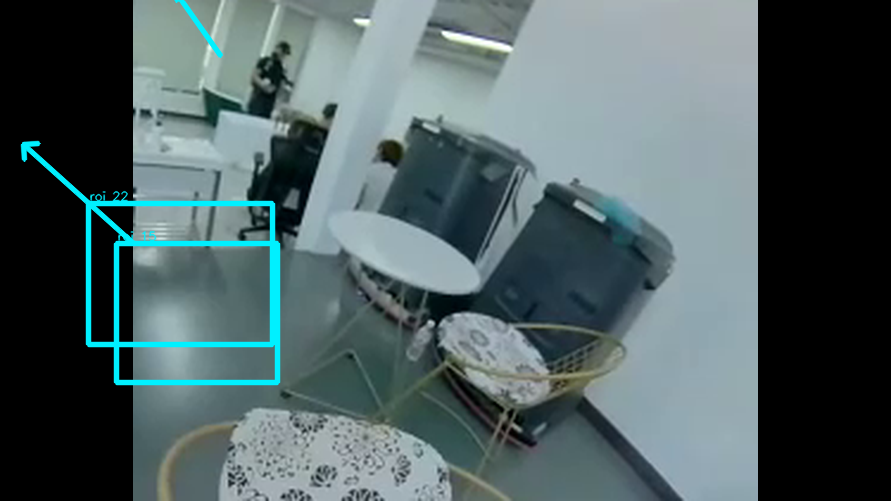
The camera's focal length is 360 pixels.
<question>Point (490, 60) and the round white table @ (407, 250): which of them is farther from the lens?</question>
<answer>point (490, 60)</answer>
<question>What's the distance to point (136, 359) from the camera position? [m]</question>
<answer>0.95</answer>
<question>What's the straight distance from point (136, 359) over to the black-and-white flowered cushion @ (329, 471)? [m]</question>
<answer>0.99</answer>
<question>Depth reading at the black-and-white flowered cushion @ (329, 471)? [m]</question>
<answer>0.53</answer>
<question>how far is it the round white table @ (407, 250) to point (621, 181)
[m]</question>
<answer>1.53</answer>
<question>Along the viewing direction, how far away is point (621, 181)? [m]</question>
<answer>2.07</answer>
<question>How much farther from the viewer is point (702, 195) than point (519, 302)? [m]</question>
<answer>0.24</answer>
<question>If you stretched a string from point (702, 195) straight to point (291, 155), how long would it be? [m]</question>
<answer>2.48</answer>
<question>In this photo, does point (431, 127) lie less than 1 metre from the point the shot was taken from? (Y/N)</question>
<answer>N</answer>
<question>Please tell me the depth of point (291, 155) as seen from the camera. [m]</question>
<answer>2.36</answer>
